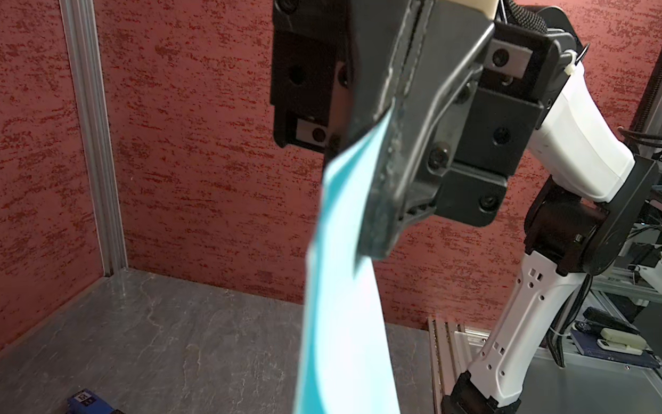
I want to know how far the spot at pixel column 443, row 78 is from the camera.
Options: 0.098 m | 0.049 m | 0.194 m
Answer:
0.098 m
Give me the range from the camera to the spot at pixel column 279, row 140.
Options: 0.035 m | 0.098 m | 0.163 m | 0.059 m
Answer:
0.163 m
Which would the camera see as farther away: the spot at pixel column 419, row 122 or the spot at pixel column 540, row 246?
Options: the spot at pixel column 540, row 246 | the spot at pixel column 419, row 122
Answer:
the spot at pixel column 540, row 246
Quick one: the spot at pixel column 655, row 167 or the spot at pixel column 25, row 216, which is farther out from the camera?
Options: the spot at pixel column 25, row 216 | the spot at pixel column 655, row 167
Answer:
the spot at pixel column 25, row 216
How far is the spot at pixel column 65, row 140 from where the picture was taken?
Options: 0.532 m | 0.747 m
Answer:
0.747 m
